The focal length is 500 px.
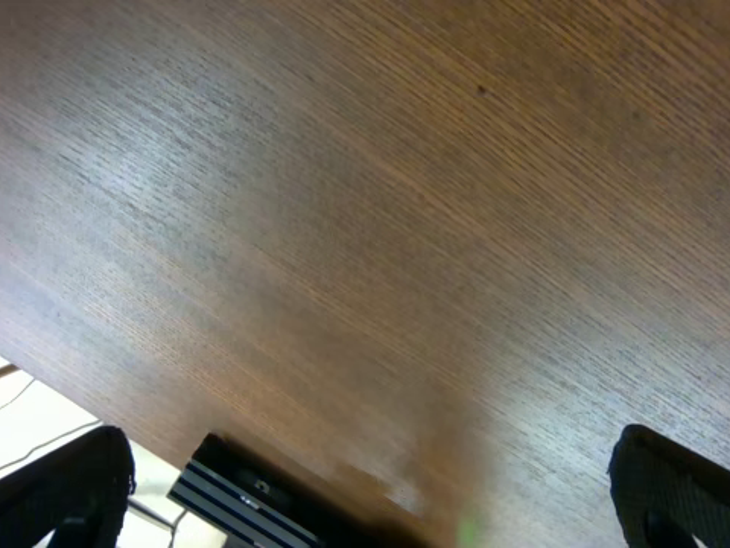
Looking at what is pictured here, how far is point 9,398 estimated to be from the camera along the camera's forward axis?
59.89 inches

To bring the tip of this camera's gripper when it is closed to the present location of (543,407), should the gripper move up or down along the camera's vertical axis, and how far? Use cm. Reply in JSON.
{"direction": "down", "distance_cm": 2.9}

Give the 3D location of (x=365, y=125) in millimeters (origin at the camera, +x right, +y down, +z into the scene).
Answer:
(0, -57, 191)

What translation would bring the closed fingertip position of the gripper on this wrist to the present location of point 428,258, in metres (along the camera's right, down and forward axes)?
(0.025, -0.041, 0.116)

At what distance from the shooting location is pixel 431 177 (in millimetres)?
193

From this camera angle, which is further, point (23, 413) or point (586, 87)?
point (23, 413)

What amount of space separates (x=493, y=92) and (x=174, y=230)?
16.3cm

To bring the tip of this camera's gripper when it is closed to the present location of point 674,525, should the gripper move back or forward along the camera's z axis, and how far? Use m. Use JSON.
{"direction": "back", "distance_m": 0.018}

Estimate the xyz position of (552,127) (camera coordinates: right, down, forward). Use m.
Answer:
(0.066, -0.051, 0.171)

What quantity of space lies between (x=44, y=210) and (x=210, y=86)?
0.131 m

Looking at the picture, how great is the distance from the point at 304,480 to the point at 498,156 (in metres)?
0.236

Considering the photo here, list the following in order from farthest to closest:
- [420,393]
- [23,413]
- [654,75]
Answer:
[23,413] > [420,393] > [654,75]

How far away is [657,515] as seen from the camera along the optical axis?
0.261 ft

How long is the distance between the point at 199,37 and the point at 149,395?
22.3cm

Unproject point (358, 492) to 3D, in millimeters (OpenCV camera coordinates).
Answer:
(-4, 135, 305)

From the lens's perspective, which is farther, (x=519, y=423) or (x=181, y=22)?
(x=519, y=423)

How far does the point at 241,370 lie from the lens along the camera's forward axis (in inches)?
11.04

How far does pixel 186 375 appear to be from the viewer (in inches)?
11.68

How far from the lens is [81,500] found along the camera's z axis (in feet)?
0.265

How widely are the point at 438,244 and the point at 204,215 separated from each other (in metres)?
0.111

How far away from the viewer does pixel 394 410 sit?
0.261 meters

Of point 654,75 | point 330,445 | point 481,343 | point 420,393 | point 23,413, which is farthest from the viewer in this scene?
point 23,413

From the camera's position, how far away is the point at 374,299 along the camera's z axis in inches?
9.04

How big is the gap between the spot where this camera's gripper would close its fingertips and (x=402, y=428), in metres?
0.179

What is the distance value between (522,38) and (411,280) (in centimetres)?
10.4

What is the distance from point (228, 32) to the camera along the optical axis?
0.620 feet
